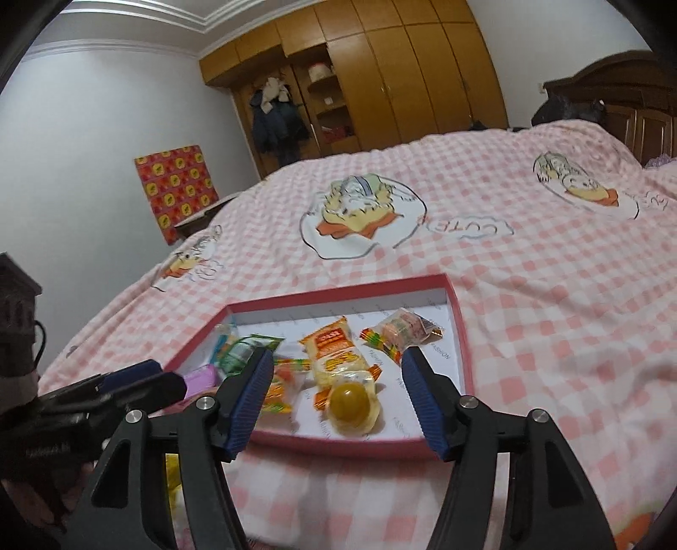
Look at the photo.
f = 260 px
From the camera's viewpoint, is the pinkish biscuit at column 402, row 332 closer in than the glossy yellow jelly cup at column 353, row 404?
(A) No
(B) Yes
(A) No
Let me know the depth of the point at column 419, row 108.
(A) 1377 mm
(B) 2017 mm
(B) 2017 mm
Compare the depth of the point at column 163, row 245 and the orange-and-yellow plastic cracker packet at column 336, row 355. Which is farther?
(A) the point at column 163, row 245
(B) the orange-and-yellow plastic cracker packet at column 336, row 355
(A) the point at column 163, row 245
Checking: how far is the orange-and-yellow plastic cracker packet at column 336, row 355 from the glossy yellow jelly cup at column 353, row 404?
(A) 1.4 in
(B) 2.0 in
(B) 2.0 in
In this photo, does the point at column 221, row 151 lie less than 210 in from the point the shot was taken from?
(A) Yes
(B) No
(A) Yes
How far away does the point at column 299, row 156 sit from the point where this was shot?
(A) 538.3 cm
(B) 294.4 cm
(B) 294.4 cm
